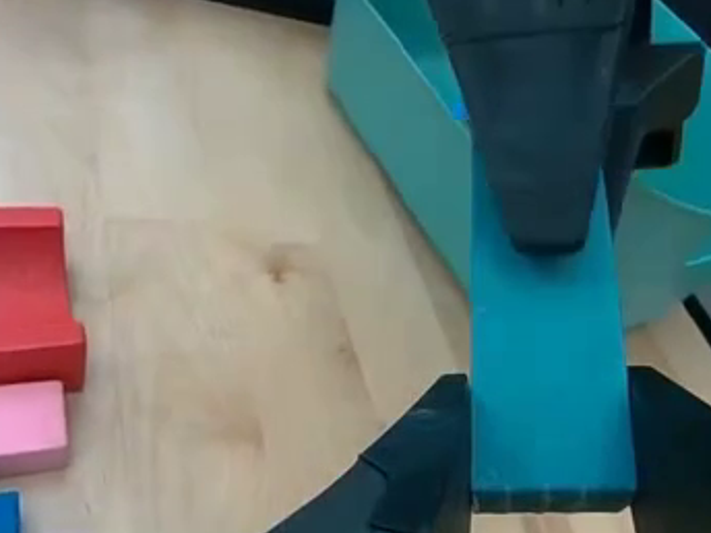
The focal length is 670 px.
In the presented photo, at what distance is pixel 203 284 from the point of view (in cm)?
29.5

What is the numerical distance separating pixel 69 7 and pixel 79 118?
0.092 metres

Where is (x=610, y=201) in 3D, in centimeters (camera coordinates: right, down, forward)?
(5.4, -1.4, 13.6)

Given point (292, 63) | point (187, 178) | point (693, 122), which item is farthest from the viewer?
point (292, 63)

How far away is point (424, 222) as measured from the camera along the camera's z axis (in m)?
0.350

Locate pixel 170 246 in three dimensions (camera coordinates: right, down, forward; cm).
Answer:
(-7.7, -0.8, 30.4)

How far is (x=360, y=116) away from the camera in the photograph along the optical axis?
38.4cm

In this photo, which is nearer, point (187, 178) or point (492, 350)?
point (492, 350)

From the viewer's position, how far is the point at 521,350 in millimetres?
99

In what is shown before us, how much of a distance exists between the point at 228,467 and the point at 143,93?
209 millimetres

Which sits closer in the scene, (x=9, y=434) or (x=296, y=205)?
(x=9, y=434)

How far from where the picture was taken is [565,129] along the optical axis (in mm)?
104

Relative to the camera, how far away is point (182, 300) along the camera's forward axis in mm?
287

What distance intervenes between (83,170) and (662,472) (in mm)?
296

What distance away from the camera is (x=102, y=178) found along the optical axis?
1.041 ft

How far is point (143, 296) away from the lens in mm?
282

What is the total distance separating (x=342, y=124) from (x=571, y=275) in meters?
0.315

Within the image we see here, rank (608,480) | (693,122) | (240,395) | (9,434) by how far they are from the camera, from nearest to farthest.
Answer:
(608,480), (9,434), (240,395), (693,122)

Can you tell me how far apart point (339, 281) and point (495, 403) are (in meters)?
0.228

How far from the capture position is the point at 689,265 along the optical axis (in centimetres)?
27.4

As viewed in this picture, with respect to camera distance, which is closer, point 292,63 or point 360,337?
point 360,337

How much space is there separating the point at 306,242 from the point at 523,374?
9.47 inches

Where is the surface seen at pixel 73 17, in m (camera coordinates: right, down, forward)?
(-0.145, -0.130, 0.388)
